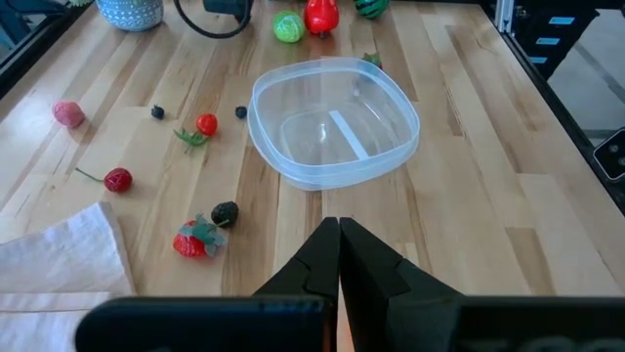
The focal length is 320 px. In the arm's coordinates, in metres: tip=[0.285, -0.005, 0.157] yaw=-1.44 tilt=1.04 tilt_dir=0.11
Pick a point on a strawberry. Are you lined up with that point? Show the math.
Strawberry: pixel (192, 241)
Where the gripper would land, going straight down: (322, 345)
Offset right in the image ≈ -0.113 m
Offset up in the image ≈ 0.077 m
Image right, in the arm's axes = (cos(yaw), sin(yaw)) = (cos(-1.44), sin(-1.44)) = (0.130, -0.991)
Image up, in the arm's axes = (-sin(yaw), cos(yaw)) = (0.991, 0.130)
Move = offset right × image right + offset up × image up = -0.113 × (0.130, -0.991) + 0.077 × (0.991, 0.130) = (0.062, 0.122) m
Goal = tip + move = (0.285, -0.005) + (0.062, 0.122) = (0.347, 0.117) m
Distance to move = √(0.062² + 0.122²) = 0.137 m
Lined up (within 0.02 m)? 0.137 ≥ 0.02, so no
